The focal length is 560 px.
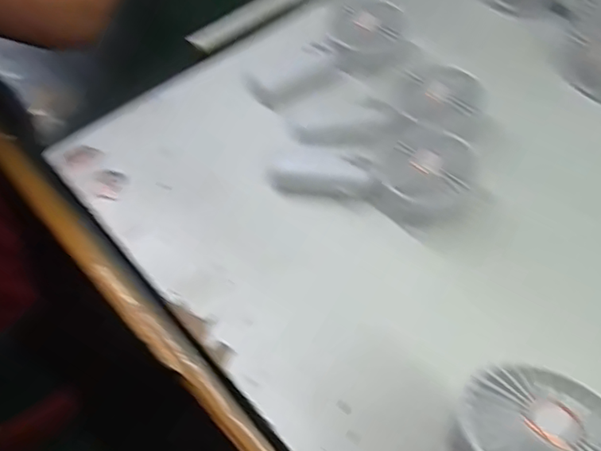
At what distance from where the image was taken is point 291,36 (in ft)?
2.149

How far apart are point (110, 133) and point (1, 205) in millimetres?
382

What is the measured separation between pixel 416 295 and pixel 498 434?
12.59 inches

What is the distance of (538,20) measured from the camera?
2.280ft

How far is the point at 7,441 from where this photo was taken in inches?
40.94

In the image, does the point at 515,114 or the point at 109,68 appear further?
the point at 109,68

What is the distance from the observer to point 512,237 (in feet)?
2.018

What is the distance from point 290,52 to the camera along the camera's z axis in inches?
25.19

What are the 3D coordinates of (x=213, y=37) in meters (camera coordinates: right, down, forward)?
(-0.110, -0.237, 0.713)

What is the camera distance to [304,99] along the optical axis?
604 millimetres

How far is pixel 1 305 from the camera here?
3.181 ft

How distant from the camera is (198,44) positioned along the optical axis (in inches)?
27.77

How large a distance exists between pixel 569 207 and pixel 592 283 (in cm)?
8.5

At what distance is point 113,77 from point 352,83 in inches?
19.12

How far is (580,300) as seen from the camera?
0.565 m

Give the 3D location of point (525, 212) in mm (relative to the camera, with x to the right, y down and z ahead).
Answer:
(250, -14, 614)

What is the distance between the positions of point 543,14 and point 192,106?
1.467 ft

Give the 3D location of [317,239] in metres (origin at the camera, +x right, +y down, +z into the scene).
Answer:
(0.019, 0.015, 0.606)

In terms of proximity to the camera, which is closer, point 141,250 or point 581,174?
point 141,250

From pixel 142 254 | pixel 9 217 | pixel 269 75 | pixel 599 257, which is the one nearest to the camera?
pixel 142 254

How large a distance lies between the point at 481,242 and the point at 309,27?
31.7 cm

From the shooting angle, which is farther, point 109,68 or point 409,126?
point 109,68

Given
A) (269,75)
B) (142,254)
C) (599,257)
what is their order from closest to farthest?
(142,254), (599,257), (269,75)
